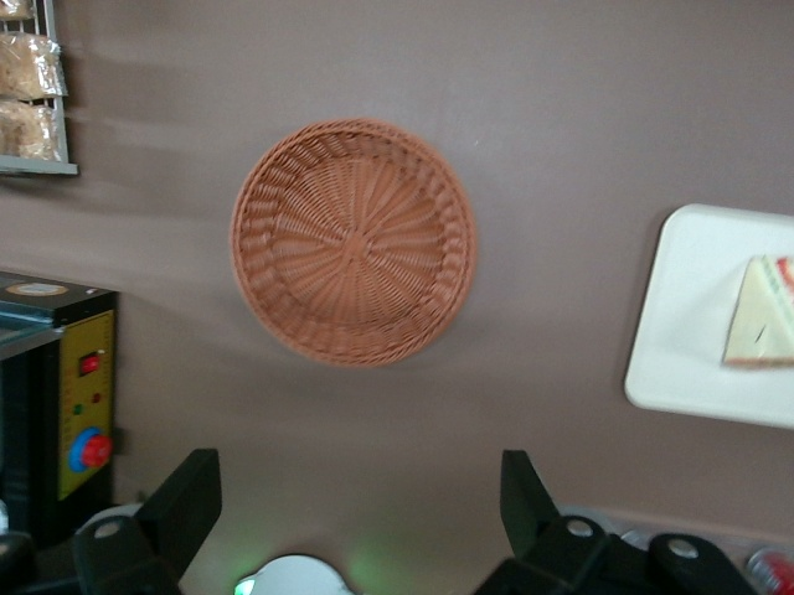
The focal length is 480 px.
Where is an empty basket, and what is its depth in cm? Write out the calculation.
Position in the image: (354, 242)
Opposite edges: (353, 119), (353, 365)
Size in pixels = 365 - 119 = 246 px
Physical size: about 28.9 cm
Depth = focal length * physical size / size in pixels = 480 * 28.9 / 246 = 56.4 cm
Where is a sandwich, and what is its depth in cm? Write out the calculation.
Position in the image: (763, 316)
Opposite edges: (758, 257), (758, 367)
Size in pixels = 367 - 257 = 110 px
Physical size: about 14.6 cm
Depth = focal length * physical size / size in pixels = 480 * 14.6 / 110 = 63.7 cm
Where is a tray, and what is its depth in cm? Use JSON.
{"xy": [689, 322], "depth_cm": 61.8}
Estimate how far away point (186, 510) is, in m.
0.12
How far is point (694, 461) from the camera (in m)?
0.66
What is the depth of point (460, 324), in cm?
63.7
